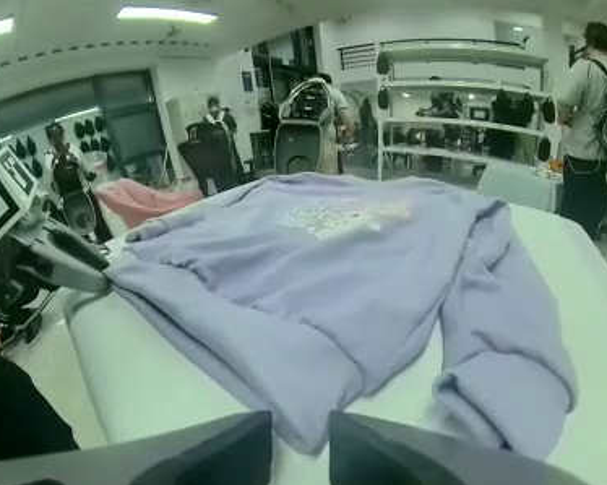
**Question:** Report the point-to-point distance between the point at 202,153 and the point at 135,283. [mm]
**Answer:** 2133 millimetres.

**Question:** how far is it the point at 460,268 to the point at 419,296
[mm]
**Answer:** 68 millimetres.

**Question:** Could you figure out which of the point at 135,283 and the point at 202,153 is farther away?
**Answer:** The point at 202,153.

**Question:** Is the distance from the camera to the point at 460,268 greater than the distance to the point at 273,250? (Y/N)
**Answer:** N.

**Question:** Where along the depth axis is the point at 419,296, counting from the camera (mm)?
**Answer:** 181 millimetres.

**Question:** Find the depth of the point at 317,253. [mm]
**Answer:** 249 millimetres.

